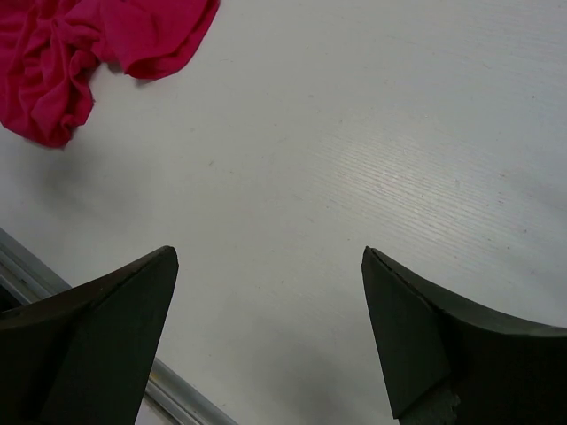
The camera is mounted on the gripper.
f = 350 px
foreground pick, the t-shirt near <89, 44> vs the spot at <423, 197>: the spot at <423, 197>
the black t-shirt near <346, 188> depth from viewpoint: no black t-shirt in this image
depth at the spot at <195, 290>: 348 mm
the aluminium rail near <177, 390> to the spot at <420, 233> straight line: 273 mm
